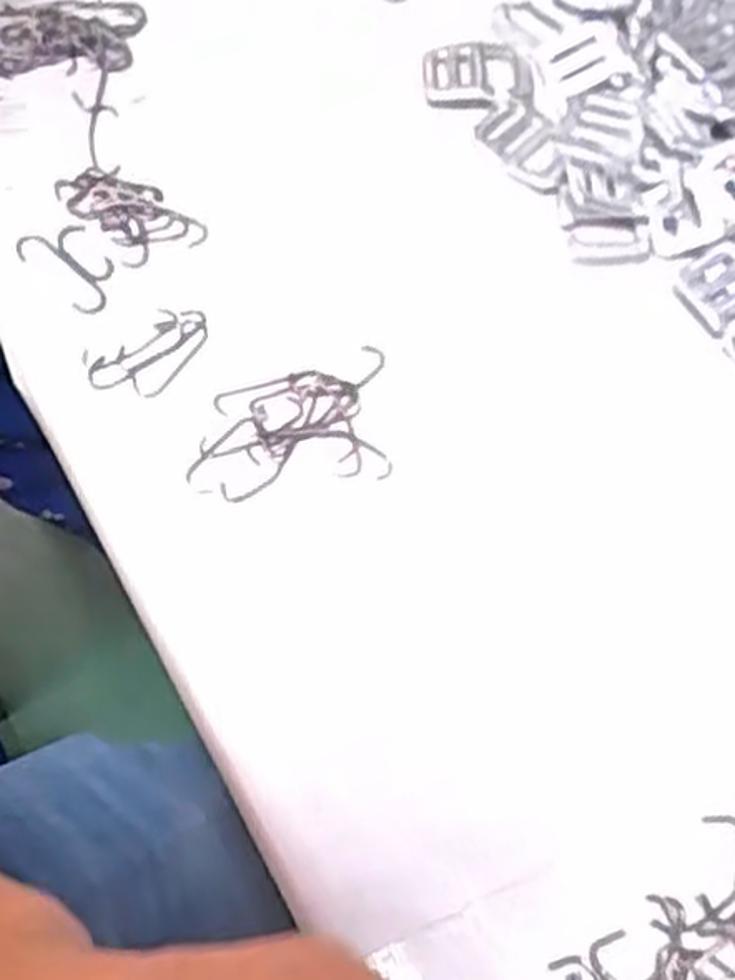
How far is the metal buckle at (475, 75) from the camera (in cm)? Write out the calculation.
Edges: (423, 83), (528, 75)
Real size ≈ 4.3 cm
Size in the image = √((528 - 423)² + (83 - 75)²) = 105 px
Focal length ≈ 1150 px
Depth = focal length · real size / size in the image = 1150 · 4.3 / 105 = 47.1 cm
